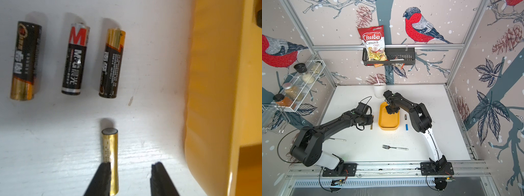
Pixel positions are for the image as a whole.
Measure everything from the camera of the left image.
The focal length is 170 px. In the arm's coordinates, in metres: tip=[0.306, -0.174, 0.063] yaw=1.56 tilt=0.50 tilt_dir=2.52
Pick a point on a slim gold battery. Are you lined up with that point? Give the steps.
Slim gold battery: at (109, 149)
Where the gripper would land: (117, 138)
Error right in the image ≈ -0.006 m
Error up in the image ≈ -0.007 m
Image right, in the arm's axes = (cos(yaw), sin(yaw)) = (cos(1.56), sin(1.56)) = (0.011, 1.000)
Image up, in the arm's axes = (-sin(yaw), cos(yaw)) = (-1.000, 0.011)
Move = error right · image right + error up · image up = -0.006 · (0.011, 1.000) + (-0.007) · (-1.000, 0.011) = (0.007, -0.006) m
New position = tip + move = (0.306, -0.174) + (0.007, -0.006) = (0.313, -0.180) m
Distance to move = √(0.007² + (-0.006)²) = 0.009 m
Lined up (within 0.02 m)? 0.009 < 0.02, so yes
